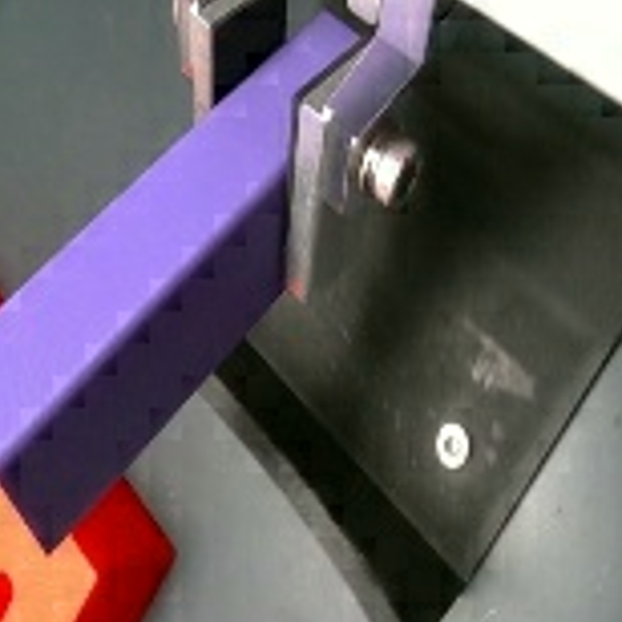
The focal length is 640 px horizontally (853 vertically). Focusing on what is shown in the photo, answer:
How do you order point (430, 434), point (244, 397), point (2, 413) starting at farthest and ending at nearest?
point (430, 434) → point (244, 397) → point (2, 413)

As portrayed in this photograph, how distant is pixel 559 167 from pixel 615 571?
9.3 centimetres

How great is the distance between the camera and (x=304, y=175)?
0.446 feet

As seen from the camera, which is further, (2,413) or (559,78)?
(559,78)

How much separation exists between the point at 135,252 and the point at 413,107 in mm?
127

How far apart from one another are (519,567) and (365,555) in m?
0.07

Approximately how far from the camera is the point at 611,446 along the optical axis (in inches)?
7.88

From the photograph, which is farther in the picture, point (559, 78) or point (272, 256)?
point (559, 78)

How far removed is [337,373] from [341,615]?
6.5cm

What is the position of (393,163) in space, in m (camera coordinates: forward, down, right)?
(0.128, -0.022, 0.016)

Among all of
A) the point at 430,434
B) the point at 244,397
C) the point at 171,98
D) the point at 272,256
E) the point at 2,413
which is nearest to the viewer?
the point at 2,413

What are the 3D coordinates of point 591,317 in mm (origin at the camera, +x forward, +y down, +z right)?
(198, 2, 82)

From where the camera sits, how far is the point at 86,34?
0.30 metres

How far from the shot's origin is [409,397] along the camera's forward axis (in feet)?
0.71

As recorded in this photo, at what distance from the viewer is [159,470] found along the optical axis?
0.26m

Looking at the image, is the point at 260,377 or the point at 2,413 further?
the point at 260,377

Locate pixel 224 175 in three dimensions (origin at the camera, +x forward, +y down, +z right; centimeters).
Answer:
(14.1, -2.3, -2.0)

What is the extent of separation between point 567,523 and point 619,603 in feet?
0.07

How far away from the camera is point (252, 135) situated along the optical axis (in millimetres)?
147

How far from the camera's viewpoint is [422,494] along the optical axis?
0.21m

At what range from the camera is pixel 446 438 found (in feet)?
0.67

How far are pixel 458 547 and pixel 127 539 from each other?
0.400 ft

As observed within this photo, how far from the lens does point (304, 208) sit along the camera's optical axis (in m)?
0.14
